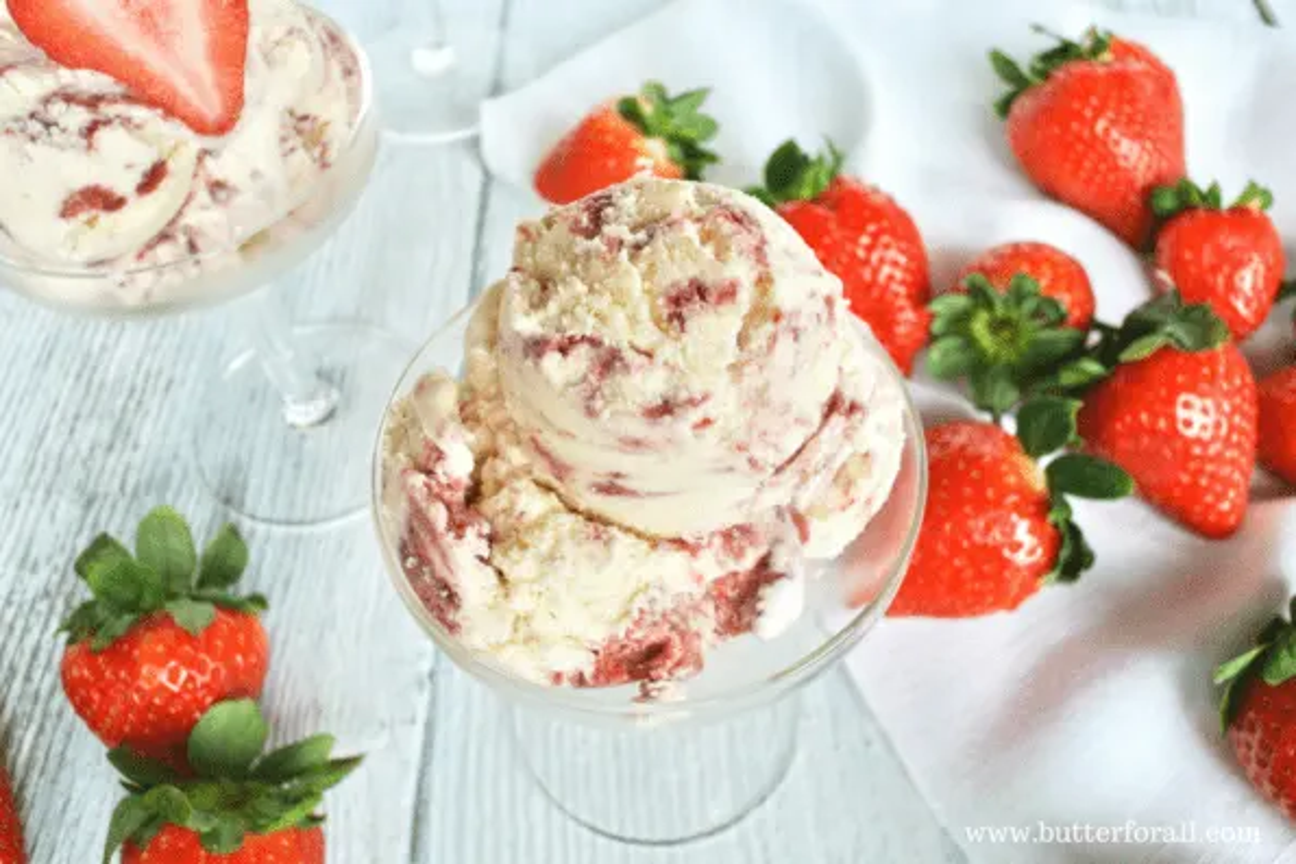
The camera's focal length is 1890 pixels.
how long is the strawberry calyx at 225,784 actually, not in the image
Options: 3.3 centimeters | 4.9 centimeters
4.9 centimeters
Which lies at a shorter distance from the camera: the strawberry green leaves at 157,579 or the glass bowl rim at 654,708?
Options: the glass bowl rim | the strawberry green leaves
the glass bowl rim
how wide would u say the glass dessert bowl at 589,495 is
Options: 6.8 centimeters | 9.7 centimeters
9.7 centimeters
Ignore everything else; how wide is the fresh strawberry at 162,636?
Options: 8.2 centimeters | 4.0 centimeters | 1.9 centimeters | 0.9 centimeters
4.0 centimeters
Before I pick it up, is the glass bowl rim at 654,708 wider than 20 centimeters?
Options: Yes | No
No
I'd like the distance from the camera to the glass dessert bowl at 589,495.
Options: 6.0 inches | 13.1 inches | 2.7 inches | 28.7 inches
13.1 inches
